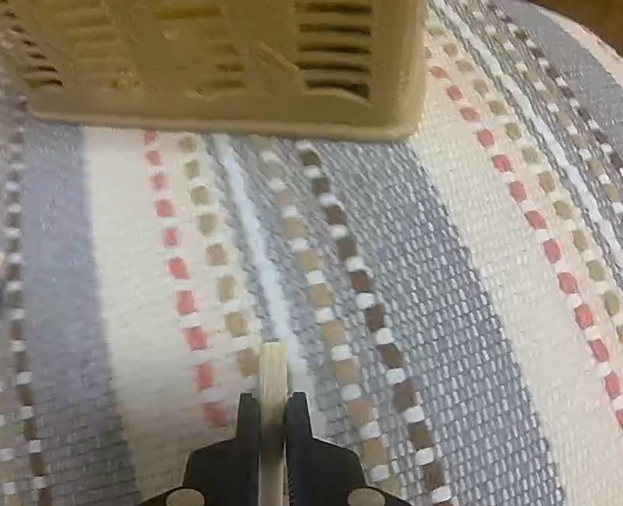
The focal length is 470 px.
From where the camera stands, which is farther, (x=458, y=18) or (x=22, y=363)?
(x=458, y=18)

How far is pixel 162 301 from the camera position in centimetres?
15.1

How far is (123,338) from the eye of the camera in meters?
0.15

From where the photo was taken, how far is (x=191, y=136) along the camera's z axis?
181mm

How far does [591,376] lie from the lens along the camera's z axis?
13.0 cm

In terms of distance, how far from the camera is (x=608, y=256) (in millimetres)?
147

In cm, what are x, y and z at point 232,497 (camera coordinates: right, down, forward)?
(-1.4, 4.5, 7.7)

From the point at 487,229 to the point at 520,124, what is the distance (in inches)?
2.17

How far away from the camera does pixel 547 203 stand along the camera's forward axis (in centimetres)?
15.8

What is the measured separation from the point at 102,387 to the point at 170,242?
56mm

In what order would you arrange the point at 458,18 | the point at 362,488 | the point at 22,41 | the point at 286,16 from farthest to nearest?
1. the point at 458,18
2. the point at 22,41
3. the point at 286,16
4. the point at 362,488

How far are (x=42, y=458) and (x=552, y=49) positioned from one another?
0.28 m

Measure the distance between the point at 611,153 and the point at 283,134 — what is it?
13.9 cm

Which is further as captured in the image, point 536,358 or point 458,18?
point 458,18

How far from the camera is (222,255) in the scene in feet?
0.52

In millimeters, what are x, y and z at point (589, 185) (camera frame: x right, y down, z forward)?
(110, -29, 161)

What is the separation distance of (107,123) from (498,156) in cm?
16.2

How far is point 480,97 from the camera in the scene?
181mm

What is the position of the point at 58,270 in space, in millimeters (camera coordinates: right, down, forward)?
(-96, 5, 159)

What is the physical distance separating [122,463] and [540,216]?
165 millimetres

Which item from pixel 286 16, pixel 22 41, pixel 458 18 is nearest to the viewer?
pixel 286 16

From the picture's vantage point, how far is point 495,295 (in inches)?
5.69

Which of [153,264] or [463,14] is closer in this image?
[153,264]
